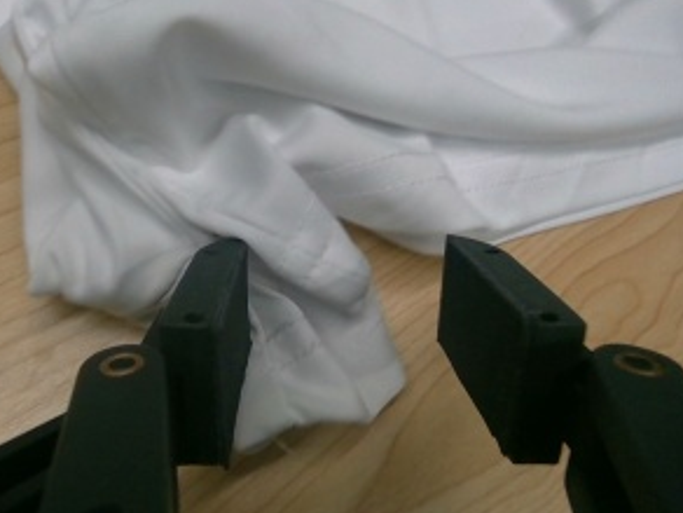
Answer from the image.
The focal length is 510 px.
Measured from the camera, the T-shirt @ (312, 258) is 95 millimeters away.
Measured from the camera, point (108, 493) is 46 millimeters away.
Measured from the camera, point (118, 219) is 92 millimeters away.
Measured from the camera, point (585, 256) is 156 millimeters away.
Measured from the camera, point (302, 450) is 115 millimeters away.
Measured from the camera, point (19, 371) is 104 millimeters away.
